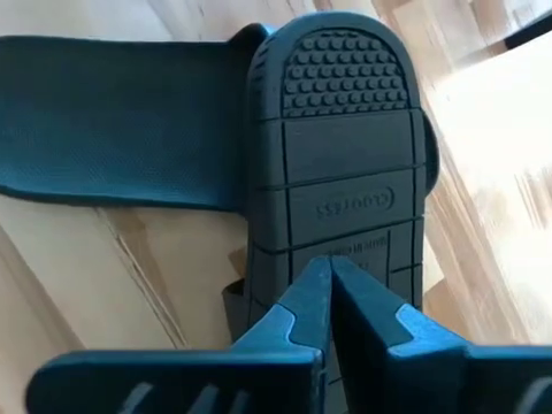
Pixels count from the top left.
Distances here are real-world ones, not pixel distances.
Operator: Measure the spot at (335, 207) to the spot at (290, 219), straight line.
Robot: 0.020 meters
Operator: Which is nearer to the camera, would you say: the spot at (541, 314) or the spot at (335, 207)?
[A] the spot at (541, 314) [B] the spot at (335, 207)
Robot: [B]
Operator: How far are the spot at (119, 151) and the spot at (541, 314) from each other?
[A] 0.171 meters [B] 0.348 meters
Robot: [B]
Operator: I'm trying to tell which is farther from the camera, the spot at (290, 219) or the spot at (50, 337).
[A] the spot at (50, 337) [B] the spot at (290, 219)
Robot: [A]
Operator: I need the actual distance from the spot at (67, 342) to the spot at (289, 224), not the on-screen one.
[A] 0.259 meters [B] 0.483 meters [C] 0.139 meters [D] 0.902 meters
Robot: [C]
